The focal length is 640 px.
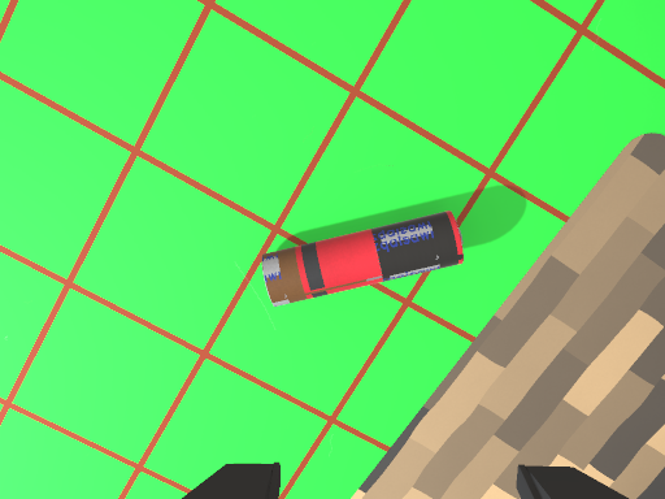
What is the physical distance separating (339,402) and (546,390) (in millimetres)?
77

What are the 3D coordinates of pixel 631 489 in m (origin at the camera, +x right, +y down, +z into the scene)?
(0.117, 0.093, 0.250)

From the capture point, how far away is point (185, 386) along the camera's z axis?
9.32 inches

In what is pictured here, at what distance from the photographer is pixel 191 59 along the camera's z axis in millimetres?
208

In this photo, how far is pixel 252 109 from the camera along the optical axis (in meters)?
0.213

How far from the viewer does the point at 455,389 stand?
0.239 metres

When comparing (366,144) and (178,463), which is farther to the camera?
(178,463)

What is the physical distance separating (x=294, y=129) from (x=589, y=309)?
4.85 inches

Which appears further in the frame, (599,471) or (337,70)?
(599,471)

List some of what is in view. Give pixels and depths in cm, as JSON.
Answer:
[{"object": "battery", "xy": [363, 259], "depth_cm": 20.7}]

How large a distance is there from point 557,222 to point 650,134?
4.2 centimetres

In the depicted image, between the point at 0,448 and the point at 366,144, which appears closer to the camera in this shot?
the point at 366,144

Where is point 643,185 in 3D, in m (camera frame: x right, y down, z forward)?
(0.107, -0.022, 0.221)

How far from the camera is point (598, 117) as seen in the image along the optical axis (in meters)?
0.215

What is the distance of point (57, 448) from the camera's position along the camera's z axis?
0.795 ft

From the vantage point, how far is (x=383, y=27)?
20.7 cm

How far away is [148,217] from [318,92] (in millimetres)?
72

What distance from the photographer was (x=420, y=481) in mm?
248
